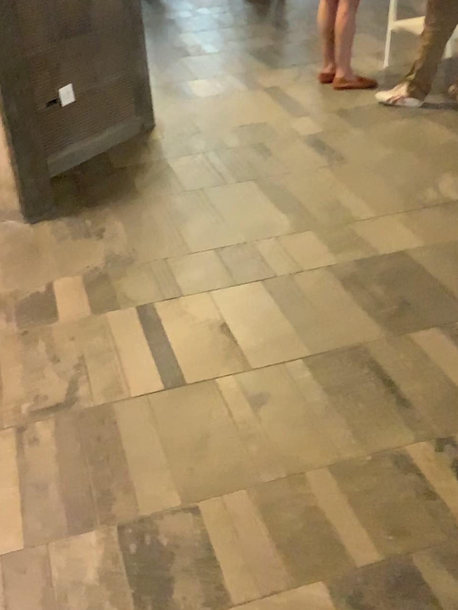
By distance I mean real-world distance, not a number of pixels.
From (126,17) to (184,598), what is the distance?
3.16 metres

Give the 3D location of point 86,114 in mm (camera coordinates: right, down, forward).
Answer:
(-732, -978, 3938)

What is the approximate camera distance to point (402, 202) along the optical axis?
329 cm

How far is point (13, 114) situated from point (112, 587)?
6.95ft

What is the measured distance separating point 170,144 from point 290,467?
8.11ft

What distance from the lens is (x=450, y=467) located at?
1933mm

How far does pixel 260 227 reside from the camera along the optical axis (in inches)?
125

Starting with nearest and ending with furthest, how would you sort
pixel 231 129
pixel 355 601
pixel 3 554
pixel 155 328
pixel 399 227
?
pixel 355 601
pixel 3 554
pixel 155 328
pixel 399 227
pixel 231 129

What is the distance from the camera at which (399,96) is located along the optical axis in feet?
14.5

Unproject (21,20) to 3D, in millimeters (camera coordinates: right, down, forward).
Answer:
(-935, -1281, 3428)

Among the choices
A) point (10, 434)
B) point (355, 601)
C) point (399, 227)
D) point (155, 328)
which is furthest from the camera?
point (399, 227)

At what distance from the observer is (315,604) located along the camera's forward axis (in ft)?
5.34

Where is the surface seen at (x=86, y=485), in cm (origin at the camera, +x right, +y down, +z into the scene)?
(-36, 45, 196)

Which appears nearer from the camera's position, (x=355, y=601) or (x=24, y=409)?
(x=355, y=601)

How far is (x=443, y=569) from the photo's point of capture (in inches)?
66.2

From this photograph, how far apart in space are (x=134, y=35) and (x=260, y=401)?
2.58 metres

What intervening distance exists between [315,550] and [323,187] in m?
2.04

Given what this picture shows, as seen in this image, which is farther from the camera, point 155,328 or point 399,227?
point 399,227

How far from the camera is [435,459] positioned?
1.96m

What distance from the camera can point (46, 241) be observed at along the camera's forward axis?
3.18 m

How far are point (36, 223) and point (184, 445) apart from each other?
1623 millimetres

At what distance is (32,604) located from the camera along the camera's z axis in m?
1.67
